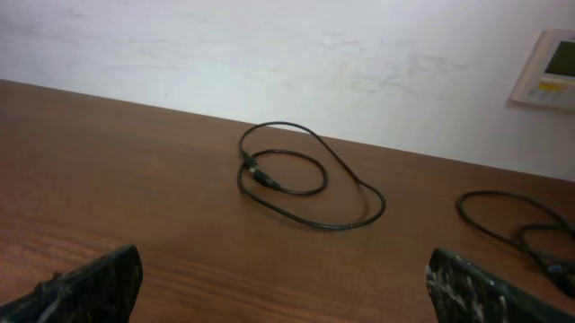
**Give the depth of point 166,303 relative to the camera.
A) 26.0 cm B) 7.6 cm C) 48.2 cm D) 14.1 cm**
A)

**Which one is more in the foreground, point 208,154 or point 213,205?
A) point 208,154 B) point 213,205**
B)

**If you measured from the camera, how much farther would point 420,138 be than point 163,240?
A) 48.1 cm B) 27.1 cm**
B)

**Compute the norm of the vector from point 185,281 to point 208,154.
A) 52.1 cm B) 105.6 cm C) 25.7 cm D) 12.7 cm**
C)

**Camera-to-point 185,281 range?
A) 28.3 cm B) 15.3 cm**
A)

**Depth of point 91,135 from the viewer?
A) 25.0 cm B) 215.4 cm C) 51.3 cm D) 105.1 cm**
C)

